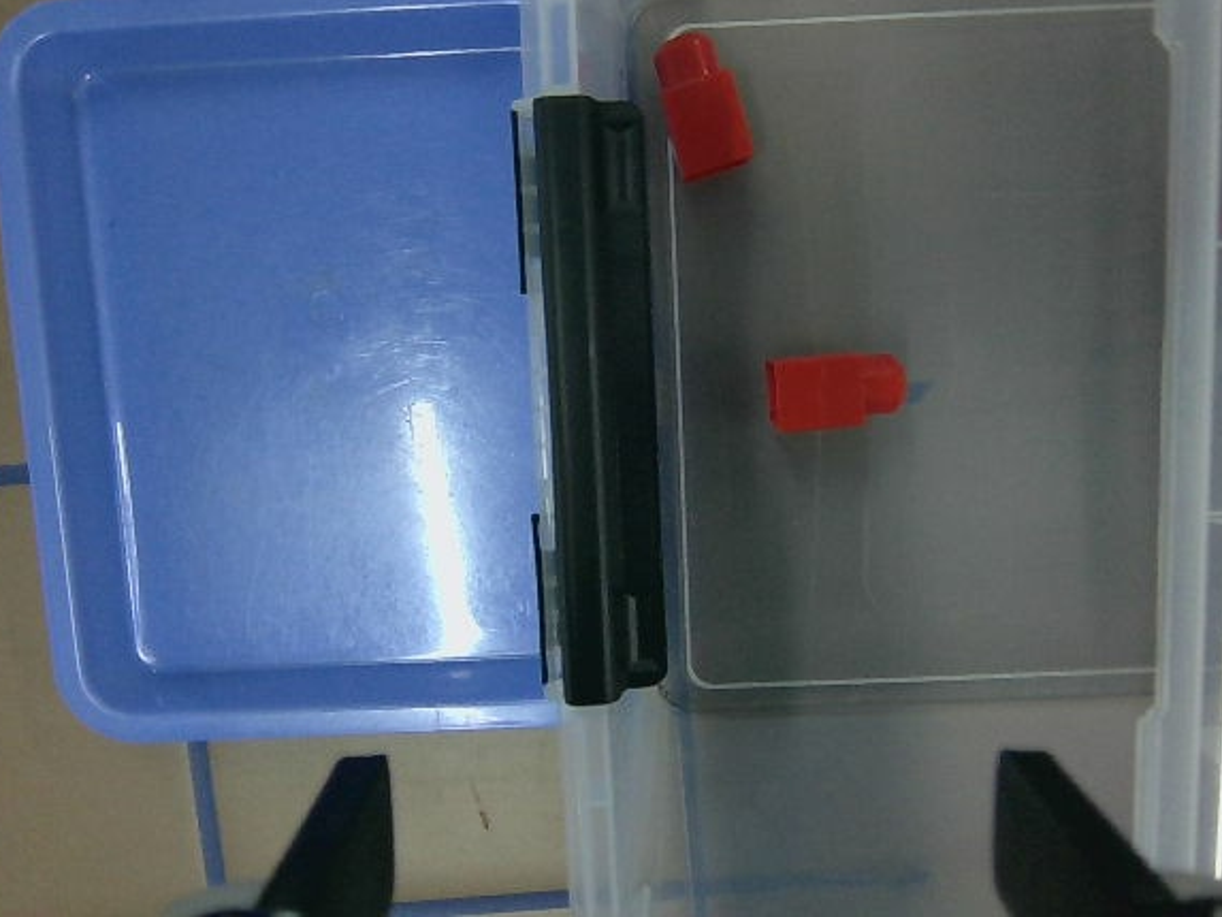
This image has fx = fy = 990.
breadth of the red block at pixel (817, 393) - 3.2 centimeters
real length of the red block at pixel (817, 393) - 6.0 centimeters
